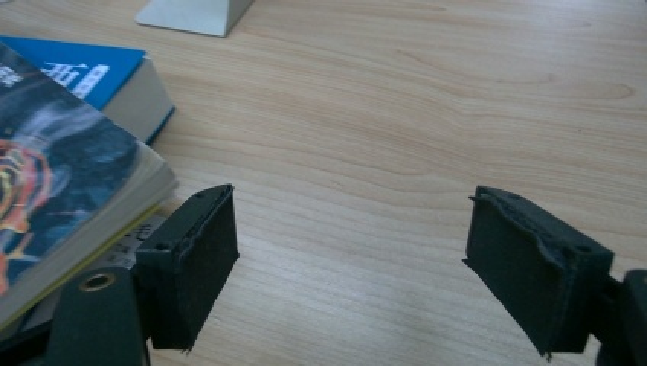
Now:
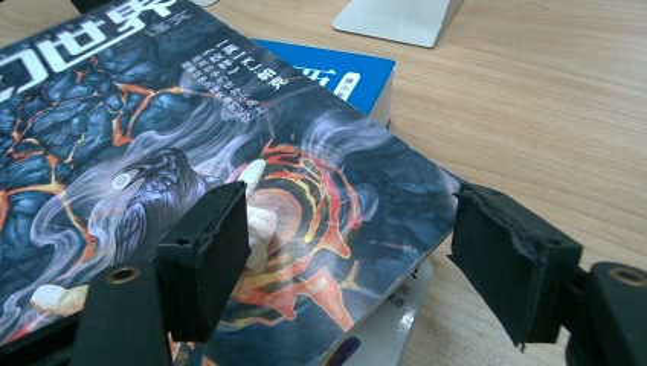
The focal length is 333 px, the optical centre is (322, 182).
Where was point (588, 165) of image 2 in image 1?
[331, 128]
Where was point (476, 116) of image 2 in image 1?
[251, 96]
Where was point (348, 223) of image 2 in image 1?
[35, 202]
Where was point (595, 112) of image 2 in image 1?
[346, 83]
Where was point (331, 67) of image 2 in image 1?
[84, 61]
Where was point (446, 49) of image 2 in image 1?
[237, 37]
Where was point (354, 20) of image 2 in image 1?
[158, 14]
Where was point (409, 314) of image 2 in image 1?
hidden
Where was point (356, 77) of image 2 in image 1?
[104, 69]
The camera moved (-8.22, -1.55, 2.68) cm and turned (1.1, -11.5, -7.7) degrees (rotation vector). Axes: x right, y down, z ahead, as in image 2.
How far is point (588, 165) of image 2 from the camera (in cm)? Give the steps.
In image 1: (331, 128)
Lens distortion: small
Corrected for the turn = (331, 128) rotated by (-1.1, 11.5, 7.7) degrees = (406, 139)
Shift in x = 406 - 588 = -182 px
Pixels from centre = 406 - 322 = 84 px
Depth = (focal length · move right - pixels from centre · move ahead) / shift = (333 · (-8.22) - 84 · 2.68) / (-182) = (-2737.26 - 225.12) / (-182) = -2962.38 / (-182) = 16.3 cm
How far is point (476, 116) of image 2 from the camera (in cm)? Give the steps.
In image 1: (251, 96)
Lens distortion: small
Corrected for the turn = (251, 96) rotated by (-1.1, 11.5, 7.7) degrees = (330, 100)
Shift in x = 330 - 476 = -146 px
Pixels from centre = 330 - 322 = 8 px
Depth = (focal length · move right - pixels from centre · move ahead) / shift = (333 · (-8.22) - 8 · 2.68) / (-146) = (-2737.26 - 21.44) / (-146) = -2758.7 / (-146) = 18.9 cm
